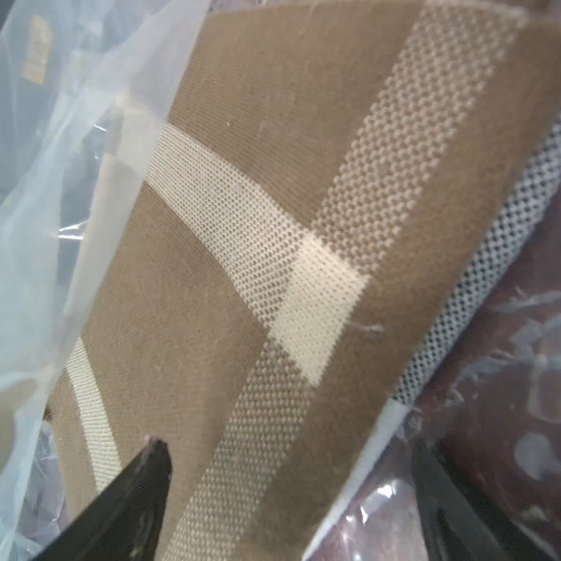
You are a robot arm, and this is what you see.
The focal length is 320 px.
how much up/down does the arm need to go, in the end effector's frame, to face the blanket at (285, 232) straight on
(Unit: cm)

You need 5.5 centimetres up.

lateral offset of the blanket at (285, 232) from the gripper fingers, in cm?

0.2 centimetres left, more or less.

